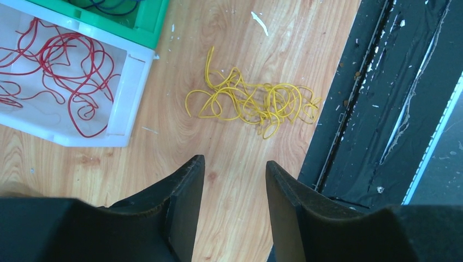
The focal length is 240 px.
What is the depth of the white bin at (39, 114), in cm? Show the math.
True span ≈ 11.9 cm
Edges: (41, 137), (80, 22)
Span in pixels = √((80 - 41)² + (137 - 22)²) = 121 px
Depth = focal length × true span / span in pixels = 240 × 11.9 / 121 = 23.6 cm
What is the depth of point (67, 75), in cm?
28.8
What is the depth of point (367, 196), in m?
0.33
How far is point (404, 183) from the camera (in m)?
0.33
